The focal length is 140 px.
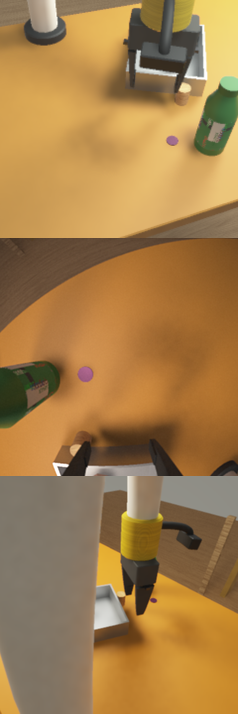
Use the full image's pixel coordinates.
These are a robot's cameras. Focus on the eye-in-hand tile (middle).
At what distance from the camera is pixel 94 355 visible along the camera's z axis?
17.9 centimetres

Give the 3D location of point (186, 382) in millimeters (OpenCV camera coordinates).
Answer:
(95, 33, 184)

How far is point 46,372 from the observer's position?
5.70 inches

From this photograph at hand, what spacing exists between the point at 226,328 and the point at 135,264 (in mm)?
168

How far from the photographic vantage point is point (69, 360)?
7.01 inches

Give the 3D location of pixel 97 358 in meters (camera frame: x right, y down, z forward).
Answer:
(-0.027, 0.001, 0.179)

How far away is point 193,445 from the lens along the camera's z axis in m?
0.189

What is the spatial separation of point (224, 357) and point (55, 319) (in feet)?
0.827

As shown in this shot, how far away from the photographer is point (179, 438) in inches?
7.39

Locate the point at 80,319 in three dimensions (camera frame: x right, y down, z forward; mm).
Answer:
(-49, -49, 177)

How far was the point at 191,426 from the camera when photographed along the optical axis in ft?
0.615

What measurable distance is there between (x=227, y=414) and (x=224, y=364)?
0.094 meters

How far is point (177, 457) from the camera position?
18.9cm

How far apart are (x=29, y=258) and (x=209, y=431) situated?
1.801 metres

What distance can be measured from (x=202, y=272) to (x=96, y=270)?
0.538 ft

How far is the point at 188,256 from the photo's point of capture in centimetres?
17.8

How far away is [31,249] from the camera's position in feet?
3.454
